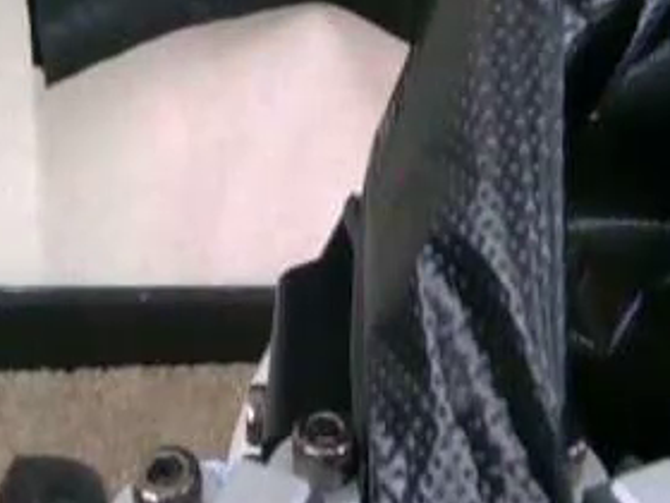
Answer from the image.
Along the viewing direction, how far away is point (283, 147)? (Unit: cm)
That's 46.4 cm.
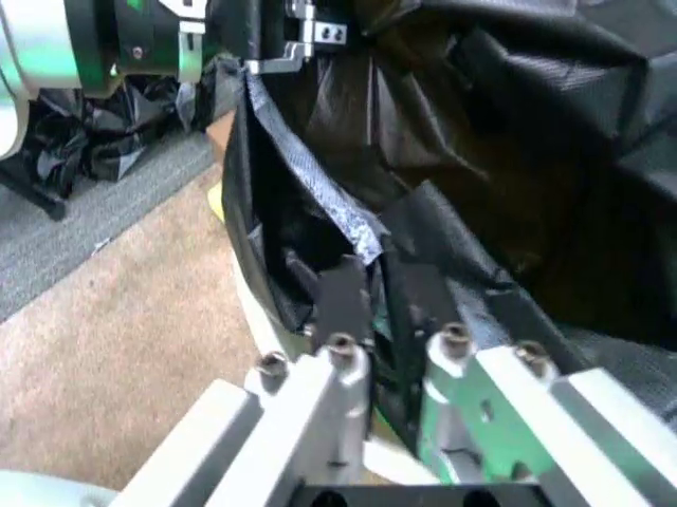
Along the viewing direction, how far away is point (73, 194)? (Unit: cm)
That's 69.4 cm.
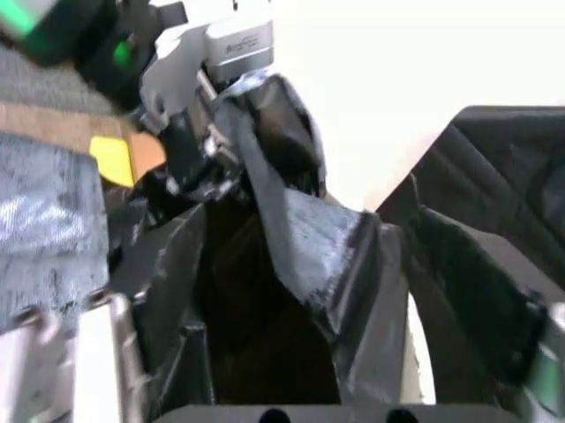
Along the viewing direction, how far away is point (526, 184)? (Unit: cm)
That's 28.4 cm.
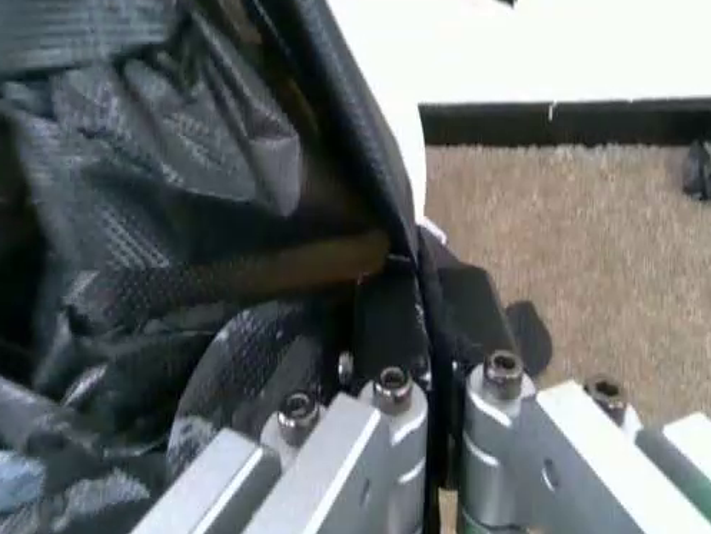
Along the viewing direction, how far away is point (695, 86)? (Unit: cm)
That's 42.6 cm.
